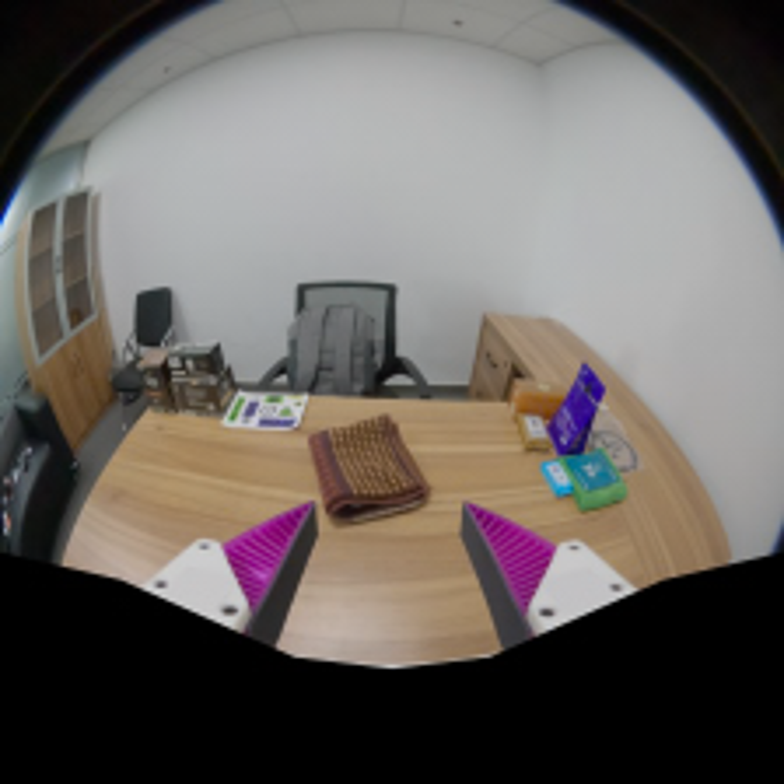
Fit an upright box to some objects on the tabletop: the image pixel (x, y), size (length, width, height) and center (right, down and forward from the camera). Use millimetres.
brown folded cloth: [365, 467], [190, 173, 58], [-45, 133, 525] mm
blue small box: [554, 474], [80, 53, 23], [331, 177, 533] mm

